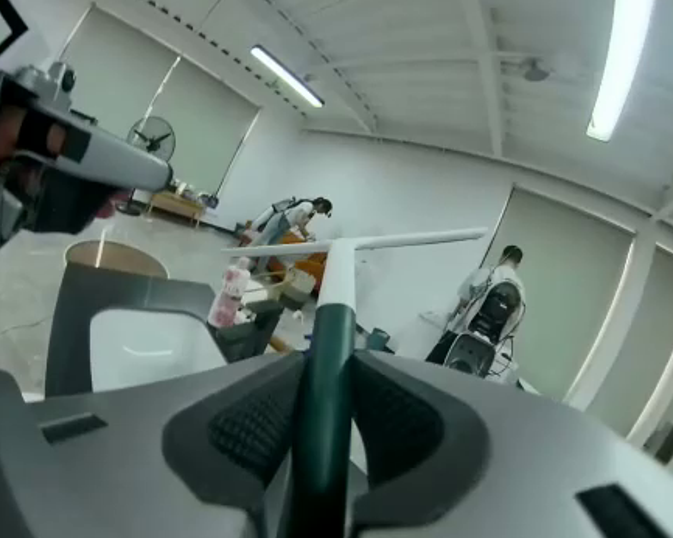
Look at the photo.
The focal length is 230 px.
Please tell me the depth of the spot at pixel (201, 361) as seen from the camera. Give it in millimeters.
It's roughly 516 mm from the lens.
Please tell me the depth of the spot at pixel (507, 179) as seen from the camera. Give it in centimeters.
Roughly 229.2 cm.
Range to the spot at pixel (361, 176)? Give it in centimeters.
The depth is 347.0 cm.
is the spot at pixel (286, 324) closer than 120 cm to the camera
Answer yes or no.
no
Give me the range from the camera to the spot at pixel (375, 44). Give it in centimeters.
Its depth is about 162.1 cm.
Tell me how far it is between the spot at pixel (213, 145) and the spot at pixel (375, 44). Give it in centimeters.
It's about 324.2 cm.
